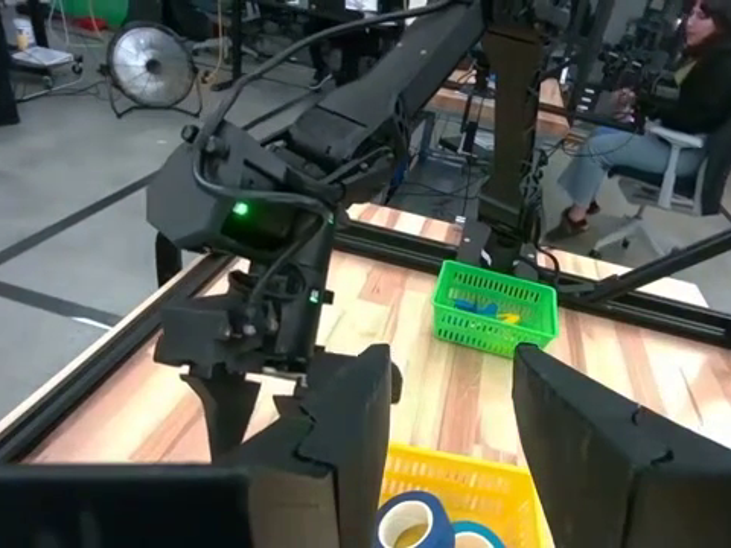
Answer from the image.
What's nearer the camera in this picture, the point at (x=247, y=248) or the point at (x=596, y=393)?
The point at (x=596, y=393)
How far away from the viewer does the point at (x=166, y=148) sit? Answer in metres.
3.17 m
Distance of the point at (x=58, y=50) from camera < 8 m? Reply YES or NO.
YES
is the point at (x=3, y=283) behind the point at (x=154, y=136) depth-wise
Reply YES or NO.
NO
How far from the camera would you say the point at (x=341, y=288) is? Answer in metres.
0.67 m
